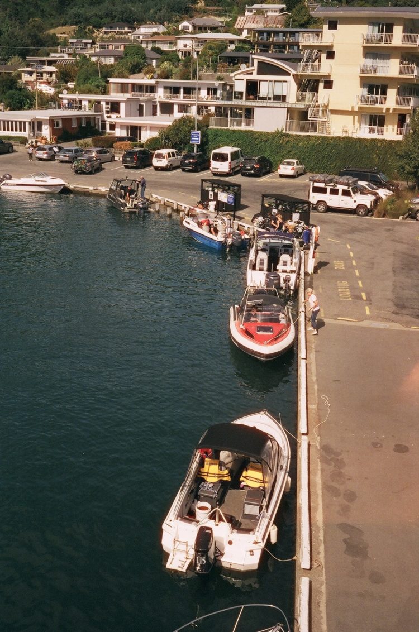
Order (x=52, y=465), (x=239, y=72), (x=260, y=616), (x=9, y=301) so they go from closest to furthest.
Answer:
(x=260, y=616) → (x=52, y=465) → (x=9, y=301) → (x=239, y=72)

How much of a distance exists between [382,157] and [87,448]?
154 feet

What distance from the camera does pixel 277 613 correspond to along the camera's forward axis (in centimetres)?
1341

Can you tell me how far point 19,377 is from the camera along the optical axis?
76.8ft

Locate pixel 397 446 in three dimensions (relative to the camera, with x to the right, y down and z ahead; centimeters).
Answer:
(516, 360, 1777)

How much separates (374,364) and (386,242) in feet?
63.0

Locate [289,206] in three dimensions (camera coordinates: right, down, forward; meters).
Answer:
(5.18, -7.11, 42.12)

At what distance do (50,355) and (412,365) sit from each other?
13578mm

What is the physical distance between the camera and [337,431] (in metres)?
18.5

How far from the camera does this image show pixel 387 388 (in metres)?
21.1

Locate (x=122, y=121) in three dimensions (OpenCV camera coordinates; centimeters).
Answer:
(-957, -2145, 7125)

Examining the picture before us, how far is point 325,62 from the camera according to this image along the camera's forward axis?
62781mm

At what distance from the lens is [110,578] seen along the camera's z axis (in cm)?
1424

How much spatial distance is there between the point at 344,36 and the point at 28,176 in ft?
107

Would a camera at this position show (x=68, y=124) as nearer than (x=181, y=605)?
No

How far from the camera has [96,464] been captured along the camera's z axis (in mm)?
18328

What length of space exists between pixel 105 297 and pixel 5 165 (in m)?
36.5

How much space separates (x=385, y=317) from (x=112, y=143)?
49659mm

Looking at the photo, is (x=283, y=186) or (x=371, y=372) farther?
(x=283, y=186)

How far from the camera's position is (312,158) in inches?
2373

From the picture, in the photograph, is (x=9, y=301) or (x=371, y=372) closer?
(x=371, y=372)

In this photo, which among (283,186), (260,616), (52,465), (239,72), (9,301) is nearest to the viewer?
(260,616)

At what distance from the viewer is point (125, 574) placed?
47.2ft
